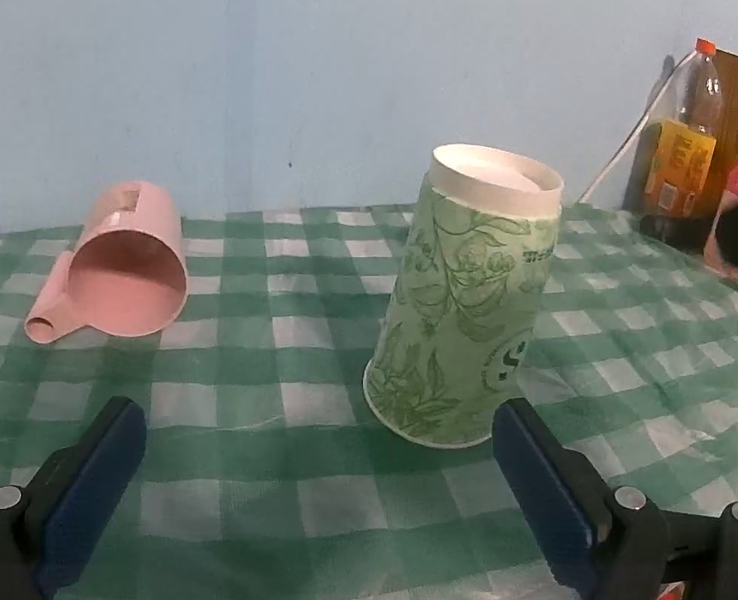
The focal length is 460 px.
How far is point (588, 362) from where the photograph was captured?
0.293 meters

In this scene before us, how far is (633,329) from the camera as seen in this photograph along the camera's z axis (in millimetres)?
333

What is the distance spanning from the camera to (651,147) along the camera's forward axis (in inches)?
21.25

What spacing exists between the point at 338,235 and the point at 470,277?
0.234m

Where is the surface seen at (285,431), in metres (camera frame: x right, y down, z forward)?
(-0.039, 0.064, 0.217)

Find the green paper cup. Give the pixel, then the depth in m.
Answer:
(459, 306), 0.185 m

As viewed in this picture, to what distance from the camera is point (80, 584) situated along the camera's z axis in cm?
12.8

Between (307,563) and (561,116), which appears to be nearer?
(307,563)

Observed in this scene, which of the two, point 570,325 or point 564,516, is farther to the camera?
point 570,325

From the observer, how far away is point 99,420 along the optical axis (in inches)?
3.51

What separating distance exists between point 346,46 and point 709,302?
44.1 cm

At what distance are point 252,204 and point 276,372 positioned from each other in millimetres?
215

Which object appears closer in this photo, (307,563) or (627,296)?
(307,563)

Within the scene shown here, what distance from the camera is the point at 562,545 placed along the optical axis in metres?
0.073

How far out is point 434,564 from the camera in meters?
0.168

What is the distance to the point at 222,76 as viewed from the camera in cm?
33.7

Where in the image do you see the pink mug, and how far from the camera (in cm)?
[125,268], 29.5 cm

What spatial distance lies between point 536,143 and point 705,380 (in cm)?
31.6

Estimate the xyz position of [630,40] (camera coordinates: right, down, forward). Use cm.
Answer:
(33.4, -30.8, 43.8)
